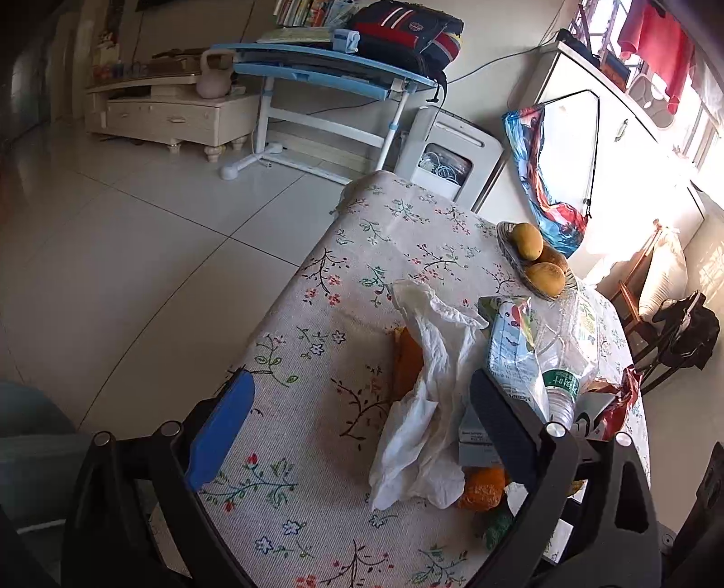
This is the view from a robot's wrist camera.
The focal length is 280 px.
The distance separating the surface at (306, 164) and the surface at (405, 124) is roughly 0.512 m.
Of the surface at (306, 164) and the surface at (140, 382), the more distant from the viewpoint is the surface at (306, 164).
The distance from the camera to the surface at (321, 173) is 1.196 m.
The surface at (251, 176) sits 1.056 m from the camera.
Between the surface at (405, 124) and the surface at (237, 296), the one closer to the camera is the surface at (237, 296).
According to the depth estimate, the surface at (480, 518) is 0.119 m from the camera.
